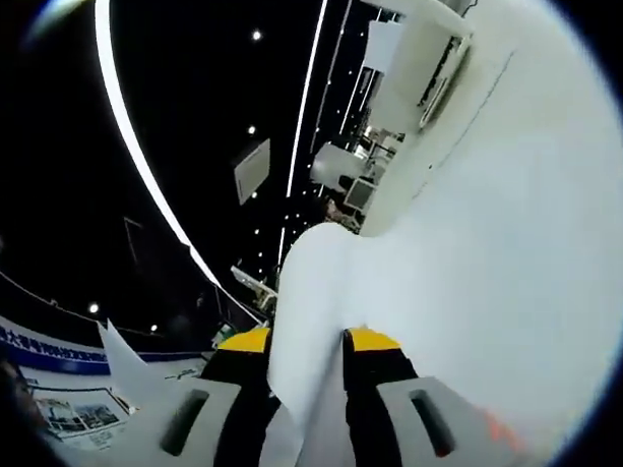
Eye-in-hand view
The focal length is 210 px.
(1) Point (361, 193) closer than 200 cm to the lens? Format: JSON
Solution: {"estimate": false}
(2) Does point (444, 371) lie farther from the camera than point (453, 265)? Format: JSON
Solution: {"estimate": false}
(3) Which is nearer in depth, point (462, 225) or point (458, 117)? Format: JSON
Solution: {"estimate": "point (462, 225)"}
